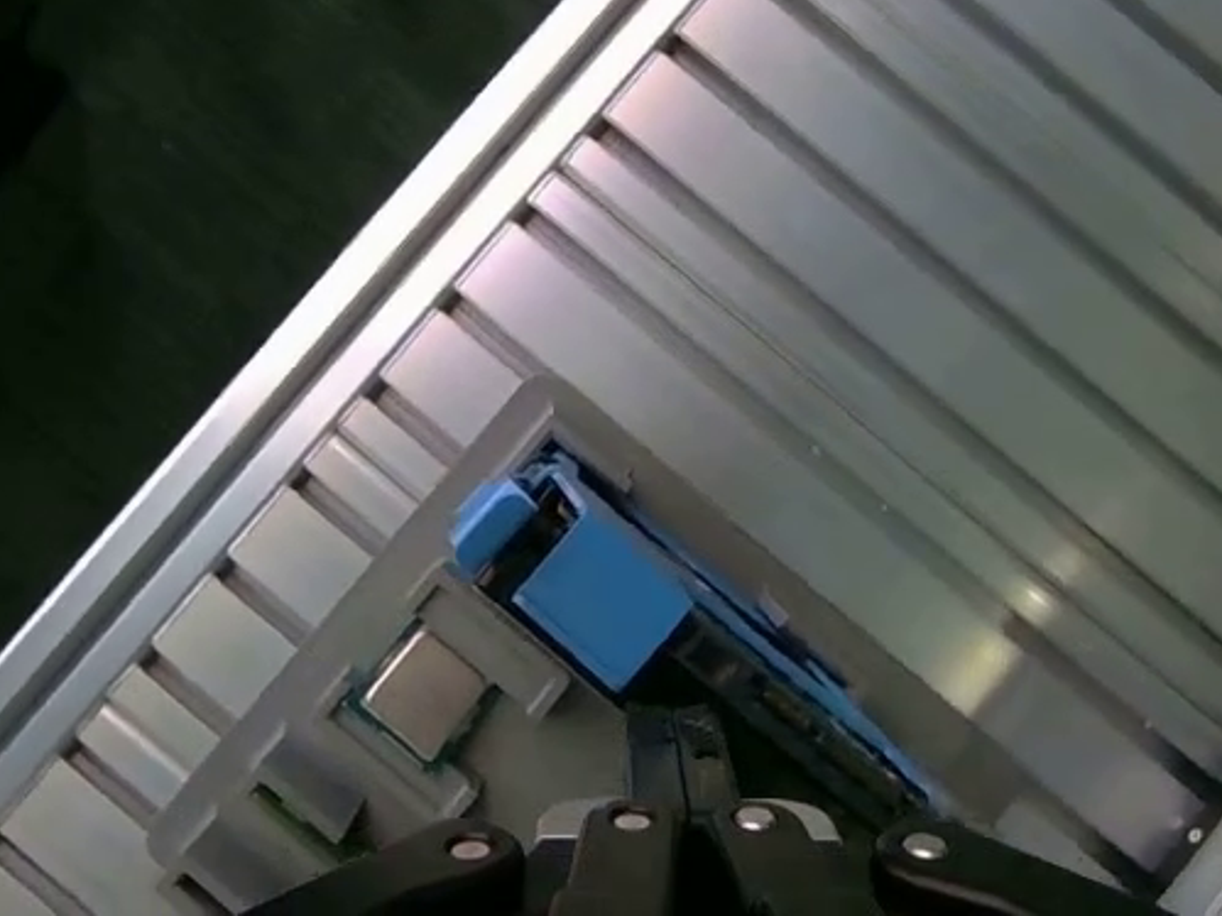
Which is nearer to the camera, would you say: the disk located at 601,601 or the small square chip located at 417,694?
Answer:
It's the disk.
